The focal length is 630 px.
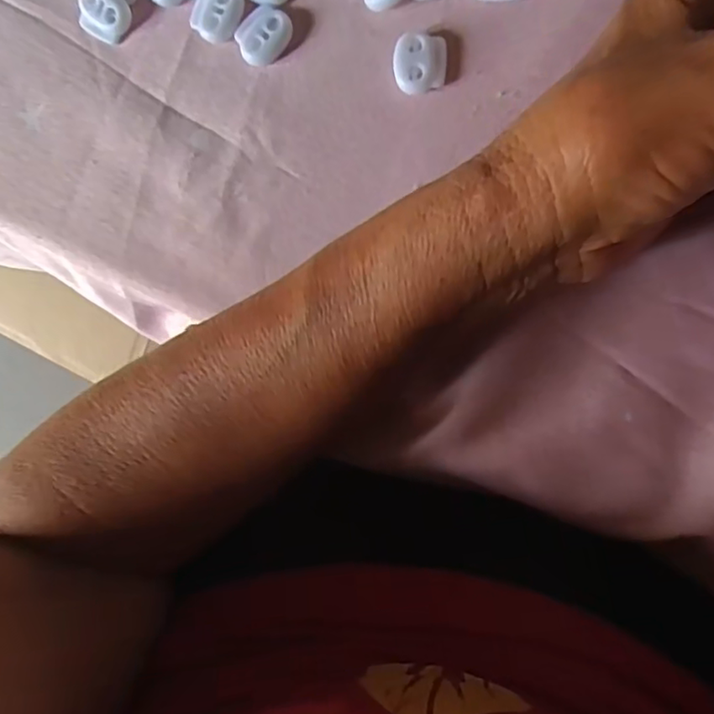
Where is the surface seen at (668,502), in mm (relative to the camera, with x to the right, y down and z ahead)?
(109, 51, 219)

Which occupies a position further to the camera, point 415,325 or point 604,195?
point 415,325

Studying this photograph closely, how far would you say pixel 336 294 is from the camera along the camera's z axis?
186 mm

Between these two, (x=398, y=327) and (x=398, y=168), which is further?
(x=398, y=168)

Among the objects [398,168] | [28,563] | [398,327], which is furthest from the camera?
[398,168]

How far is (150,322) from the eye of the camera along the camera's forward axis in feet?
0.95

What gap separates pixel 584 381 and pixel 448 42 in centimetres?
13.4

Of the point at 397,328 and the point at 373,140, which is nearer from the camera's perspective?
the point at 397,328

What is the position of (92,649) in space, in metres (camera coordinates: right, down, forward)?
(-0.085, 0.094, 0.204)

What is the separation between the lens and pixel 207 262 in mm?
252

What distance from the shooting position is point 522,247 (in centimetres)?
17.1

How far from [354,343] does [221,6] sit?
15.0cm

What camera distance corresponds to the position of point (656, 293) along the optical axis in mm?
219

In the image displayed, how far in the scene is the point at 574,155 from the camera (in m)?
0.15

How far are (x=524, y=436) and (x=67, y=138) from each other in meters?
0.22

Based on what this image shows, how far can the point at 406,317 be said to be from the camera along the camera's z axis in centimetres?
18.4

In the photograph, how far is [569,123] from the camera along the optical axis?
0.15 meters

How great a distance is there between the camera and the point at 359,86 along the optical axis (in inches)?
9.47

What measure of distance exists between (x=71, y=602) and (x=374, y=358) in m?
0.13

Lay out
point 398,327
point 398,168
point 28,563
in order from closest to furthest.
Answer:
point 398,327
point 28,563
point 398,168

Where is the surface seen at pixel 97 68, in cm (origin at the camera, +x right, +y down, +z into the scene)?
(-10.6, -11.7, 25.9)

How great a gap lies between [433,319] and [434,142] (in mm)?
85

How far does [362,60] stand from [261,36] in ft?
0.13
